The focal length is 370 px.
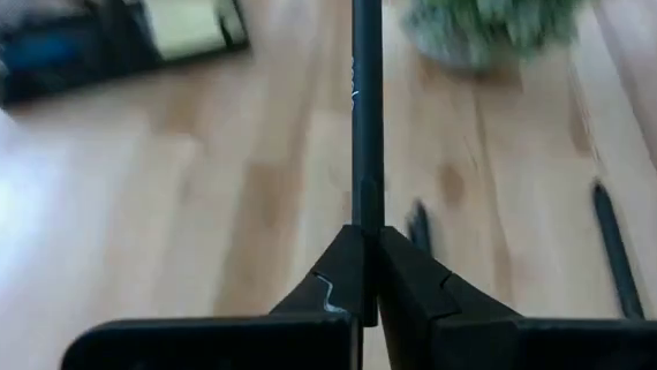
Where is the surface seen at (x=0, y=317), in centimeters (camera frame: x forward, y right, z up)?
(23.0, -19.5, -7.9)

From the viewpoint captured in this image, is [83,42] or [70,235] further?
[83,42]

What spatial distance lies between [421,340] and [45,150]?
32.5 centimetres

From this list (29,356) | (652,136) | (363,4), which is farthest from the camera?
(652,136)

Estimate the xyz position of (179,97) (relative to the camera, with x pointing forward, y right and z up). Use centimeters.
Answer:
(31.1, -12.3, 7.2)

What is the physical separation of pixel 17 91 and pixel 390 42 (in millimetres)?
308

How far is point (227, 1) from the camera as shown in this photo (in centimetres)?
34.6

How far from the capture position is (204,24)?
0.335m

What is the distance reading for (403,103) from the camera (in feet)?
0.993

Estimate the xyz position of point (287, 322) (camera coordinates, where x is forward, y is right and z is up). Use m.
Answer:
(0.035, -0.004, -0.013)

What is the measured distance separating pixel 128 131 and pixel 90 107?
4.5 centimetres

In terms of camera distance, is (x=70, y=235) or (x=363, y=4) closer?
(x=363, y=4)

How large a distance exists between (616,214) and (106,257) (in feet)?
1.136

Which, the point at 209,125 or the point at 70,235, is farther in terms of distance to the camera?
the point at 209,125

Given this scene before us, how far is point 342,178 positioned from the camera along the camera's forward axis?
0.888ft

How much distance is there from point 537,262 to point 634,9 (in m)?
0.308

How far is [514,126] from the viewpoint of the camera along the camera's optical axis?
0.289 meters

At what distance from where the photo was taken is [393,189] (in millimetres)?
265

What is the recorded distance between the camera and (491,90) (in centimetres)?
30.8

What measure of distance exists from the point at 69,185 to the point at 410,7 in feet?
0.914

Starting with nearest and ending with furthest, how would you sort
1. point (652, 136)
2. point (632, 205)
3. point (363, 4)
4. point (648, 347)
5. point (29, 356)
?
1. point (648, 347)
2. point (363, 4)
3. point (29, 356)
4. point (632, 205)
5. point (652, 136)

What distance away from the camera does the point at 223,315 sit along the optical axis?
0.227 m

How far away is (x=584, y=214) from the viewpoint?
0.252m
